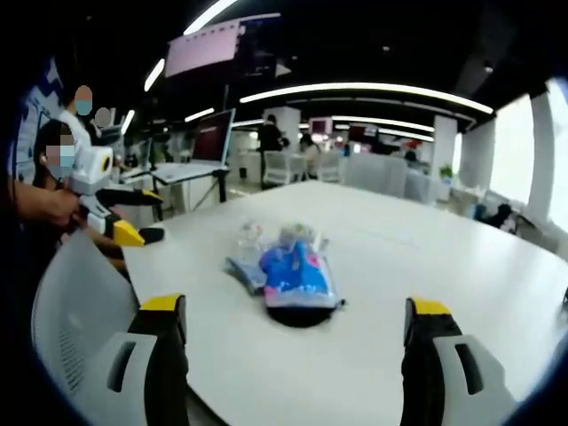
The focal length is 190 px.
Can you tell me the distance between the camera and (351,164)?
134.3 cm

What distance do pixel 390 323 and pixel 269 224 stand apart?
0.434m

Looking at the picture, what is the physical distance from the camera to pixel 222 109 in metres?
0.720

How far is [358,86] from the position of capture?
317.0cm

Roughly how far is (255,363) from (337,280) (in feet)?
0.715

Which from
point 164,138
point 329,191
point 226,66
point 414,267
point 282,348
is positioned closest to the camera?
point 282,348

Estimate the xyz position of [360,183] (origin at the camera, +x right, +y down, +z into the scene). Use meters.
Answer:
(0.505, -0.244, 1.314)

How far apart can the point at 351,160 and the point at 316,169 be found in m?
1.599

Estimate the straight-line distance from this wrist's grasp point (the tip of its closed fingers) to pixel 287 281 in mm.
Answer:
166

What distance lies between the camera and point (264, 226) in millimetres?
551

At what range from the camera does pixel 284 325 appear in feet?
0.788

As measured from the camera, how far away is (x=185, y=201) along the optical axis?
1.773 meters

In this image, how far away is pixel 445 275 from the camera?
32.4 cm

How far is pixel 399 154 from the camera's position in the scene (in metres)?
4.518

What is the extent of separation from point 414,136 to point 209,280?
6.325 m

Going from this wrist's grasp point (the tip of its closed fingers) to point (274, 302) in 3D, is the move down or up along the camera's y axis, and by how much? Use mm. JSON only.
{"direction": "down", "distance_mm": 65}

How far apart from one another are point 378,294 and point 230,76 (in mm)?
860

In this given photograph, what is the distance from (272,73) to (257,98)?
4.786 m

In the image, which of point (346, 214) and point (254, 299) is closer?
point (254, 299)

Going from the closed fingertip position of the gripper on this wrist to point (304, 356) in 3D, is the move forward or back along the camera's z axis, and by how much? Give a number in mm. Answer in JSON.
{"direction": "forward", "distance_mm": 64}

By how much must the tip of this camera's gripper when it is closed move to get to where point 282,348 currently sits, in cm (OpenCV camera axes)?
(-2.4, 11.7, 7.4)

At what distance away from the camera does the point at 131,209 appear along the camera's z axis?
1.283 m

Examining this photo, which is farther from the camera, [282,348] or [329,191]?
[329,191]

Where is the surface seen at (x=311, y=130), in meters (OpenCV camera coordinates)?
(0.376, -1.716, 3.501)

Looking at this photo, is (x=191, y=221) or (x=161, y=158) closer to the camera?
(x=191, y=221)

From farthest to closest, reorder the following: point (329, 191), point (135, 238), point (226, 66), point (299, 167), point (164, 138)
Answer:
point (164, 138), point (299, 167), point (329, 191), point (226, 66), point (135, 238)

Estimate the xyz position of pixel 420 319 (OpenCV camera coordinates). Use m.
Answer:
(0.062, 0.050, 0.065)
